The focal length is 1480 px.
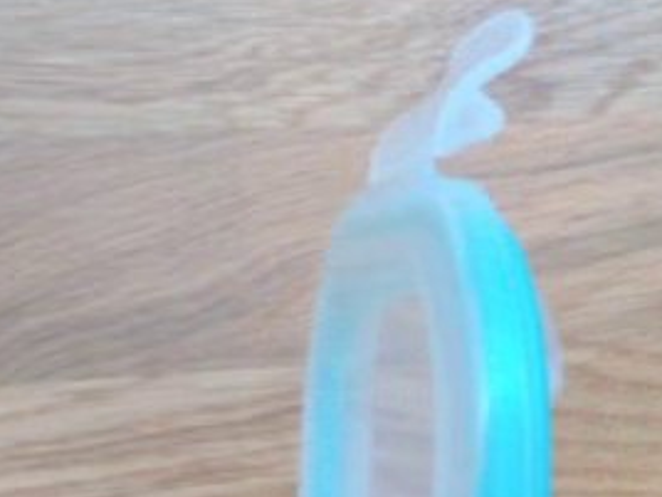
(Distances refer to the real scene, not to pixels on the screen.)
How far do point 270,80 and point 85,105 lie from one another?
0.040m

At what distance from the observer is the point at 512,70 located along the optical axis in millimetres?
325

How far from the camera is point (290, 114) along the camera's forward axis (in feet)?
1.023

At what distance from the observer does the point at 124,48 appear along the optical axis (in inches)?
11.96

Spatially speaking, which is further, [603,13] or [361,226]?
[603,13]

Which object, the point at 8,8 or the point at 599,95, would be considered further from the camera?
the point at 599,95

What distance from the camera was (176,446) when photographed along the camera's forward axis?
0.301 meters

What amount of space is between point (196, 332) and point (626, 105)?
0.352ft

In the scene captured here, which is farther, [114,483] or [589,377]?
[589,377]

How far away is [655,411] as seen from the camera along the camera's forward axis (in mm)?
327

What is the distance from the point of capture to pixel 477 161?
320 millimetres

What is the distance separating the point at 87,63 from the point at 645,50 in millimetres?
123

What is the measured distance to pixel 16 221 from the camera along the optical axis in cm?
29.6

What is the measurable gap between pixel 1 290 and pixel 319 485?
0.076 meters

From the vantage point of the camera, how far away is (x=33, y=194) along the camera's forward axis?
297 mm

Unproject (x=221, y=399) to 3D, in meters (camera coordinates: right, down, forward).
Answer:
(-0.023, 0.031, 0.304)

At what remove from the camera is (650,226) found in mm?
330

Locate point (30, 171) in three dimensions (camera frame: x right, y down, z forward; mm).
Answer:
(-61, -16, 297)

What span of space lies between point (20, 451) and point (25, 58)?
0.080 m

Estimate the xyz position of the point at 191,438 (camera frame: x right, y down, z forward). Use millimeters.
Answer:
(-28, 39, 302)

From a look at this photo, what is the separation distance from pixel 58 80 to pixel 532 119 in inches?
4.04
